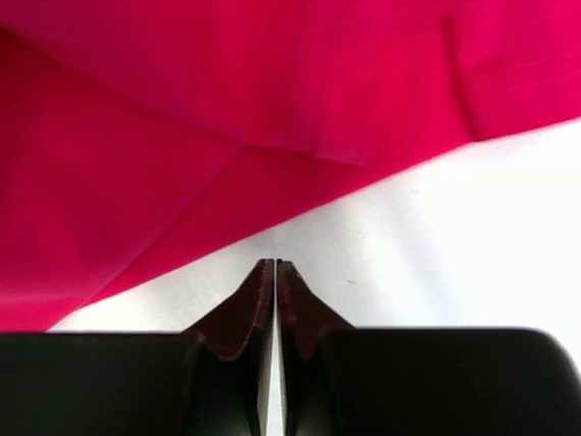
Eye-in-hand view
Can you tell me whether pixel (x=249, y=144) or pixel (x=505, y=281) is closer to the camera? pixel (x=249, y=144)
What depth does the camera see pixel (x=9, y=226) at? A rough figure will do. ~10 cm
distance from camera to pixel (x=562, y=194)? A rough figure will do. ~17 cm
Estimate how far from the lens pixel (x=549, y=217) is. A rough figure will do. ~17 cm
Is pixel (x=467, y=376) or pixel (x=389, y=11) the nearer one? pixel (x=467, y=376)
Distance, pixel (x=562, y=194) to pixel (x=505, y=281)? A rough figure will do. ~4 cm
